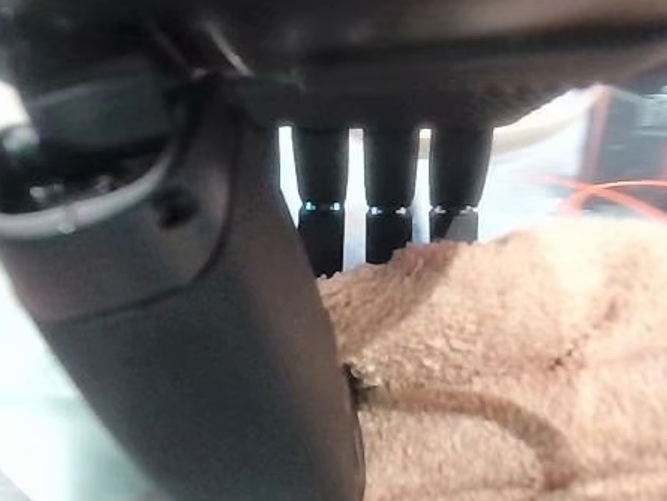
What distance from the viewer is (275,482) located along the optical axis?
6.5cm

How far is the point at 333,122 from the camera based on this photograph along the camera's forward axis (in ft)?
0.223

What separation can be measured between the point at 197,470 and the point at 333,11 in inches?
2.33

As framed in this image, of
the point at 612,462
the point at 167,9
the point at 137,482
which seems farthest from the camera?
the point at 137,482

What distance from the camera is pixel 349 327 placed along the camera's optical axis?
8.5 centimetres

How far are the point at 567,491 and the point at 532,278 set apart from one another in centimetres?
3.8

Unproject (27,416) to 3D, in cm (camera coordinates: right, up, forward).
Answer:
(-11.4, -6.2, 17.6)

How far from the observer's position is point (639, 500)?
0.258ft

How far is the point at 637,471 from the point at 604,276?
0.117ft

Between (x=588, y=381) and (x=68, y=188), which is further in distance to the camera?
(x=588, y=381)

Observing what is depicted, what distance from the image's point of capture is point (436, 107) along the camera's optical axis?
0.065 meters

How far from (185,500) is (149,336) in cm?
2.9

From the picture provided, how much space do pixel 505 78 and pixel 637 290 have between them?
6.1cm

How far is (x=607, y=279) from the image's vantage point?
91 millimetres

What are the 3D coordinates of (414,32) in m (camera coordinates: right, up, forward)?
(0.009, 0.024, 0.049)

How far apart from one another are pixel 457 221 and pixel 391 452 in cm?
7.3

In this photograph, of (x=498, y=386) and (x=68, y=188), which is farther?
(x=498, y=386)

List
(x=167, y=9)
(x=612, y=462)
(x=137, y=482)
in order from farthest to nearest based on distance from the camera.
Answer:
(x=137, y=482) > (x=612, y=462) > (x=167, y=9)

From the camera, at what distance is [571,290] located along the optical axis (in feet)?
0.289

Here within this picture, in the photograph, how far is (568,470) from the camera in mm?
80

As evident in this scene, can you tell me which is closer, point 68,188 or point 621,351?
point 68,188

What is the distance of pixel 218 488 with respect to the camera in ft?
0.211

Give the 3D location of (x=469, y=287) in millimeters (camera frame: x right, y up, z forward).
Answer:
(26, -7, 85)
